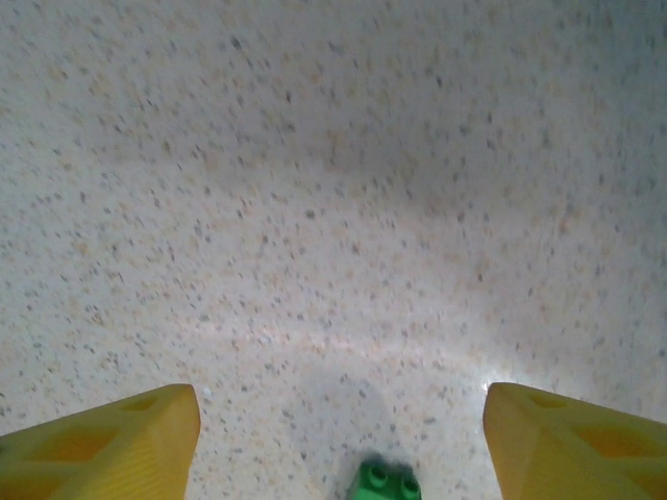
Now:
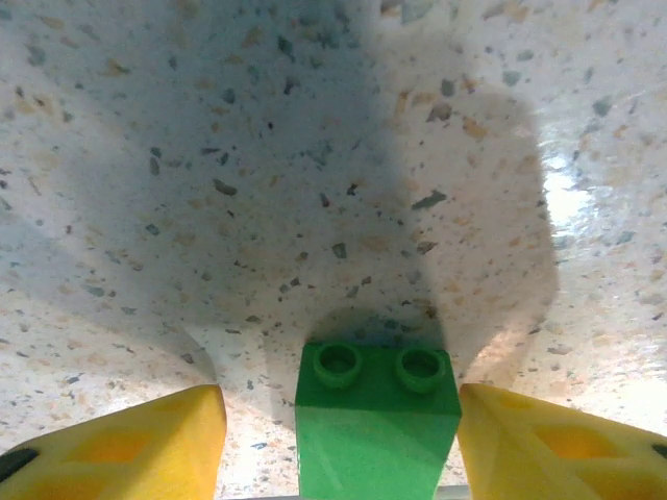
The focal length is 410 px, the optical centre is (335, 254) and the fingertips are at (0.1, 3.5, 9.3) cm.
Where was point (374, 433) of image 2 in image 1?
out of view
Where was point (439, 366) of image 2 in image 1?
[417, 490]
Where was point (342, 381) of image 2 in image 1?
[379, 484]
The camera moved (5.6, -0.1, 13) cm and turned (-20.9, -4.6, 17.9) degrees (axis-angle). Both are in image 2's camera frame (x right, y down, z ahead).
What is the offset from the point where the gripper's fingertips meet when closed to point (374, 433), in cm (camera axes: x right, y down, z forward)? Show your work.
Match in image 1: out of view, so can't triangulate
Depth ≈ 8.0 cm
Right of the camera = (x - centre x) × depth / focal length = (374 - 335) × 8.0 / 410 = 0.8 cm
Down from the camera = (y - centre y) × depth / focal length = (433 - 254) × 8.0 / 410 = 3.5 cm
From the fingertips = (right, down, depth) - fingertips = (0.8, 3.5, 8.0) - (0.1, 3.5, 9.3) = (0.7, 0.0, -1.3) cm
Is that point where the fingertips would close? yes
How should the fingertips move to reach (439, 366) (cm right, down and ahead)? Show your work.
Match in image 1: (417, 490)
Lens distortion: too large to triangulate
Depth ≈ 8.0 cm
Right of the camera = (x - centre x) × depth / focal length = (439 - 335) × 8.0 / 410 = 2.0 cm
Down from the camera = (y - centre y) × depth / focal length = (366 - 254) × 8.0 / 410 = 2.2 cm
From the fingertips = (right, down, depth) - fingertips = (2.0, 2.2, 8.0) - (0.1, 3.5, 9.3) = (1.9, -1.3, -1.3) cm
Is that point where the fingertips would close? maybe
